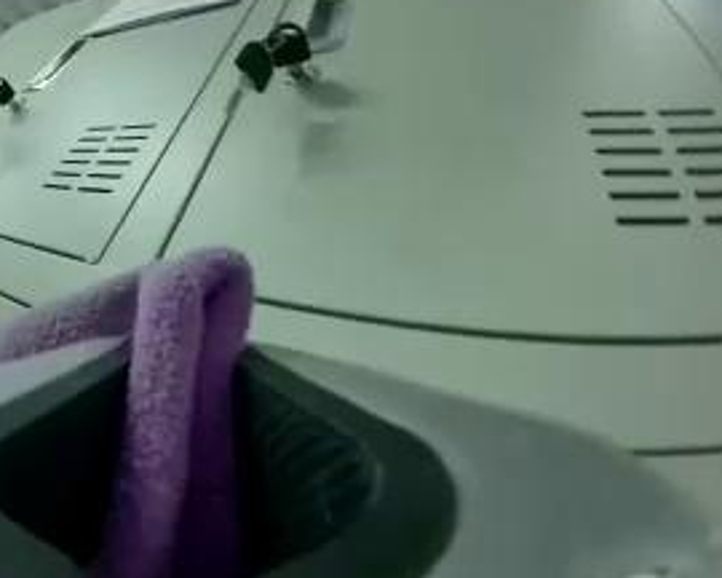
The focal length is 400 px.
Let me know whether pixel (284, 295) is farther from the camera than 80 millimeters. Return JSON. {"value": true}
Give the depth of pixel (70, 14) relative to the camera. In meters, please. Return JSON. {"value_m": 0.39}
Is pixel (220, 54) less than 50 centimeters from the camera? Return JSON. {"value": true}
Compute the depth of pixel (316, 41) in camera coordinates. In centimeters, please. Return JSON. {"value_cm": 23}
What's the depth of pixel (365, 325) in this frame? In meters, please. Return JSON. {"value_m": 0.14}
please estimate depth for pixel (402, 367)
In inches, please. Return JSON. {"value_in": 5}
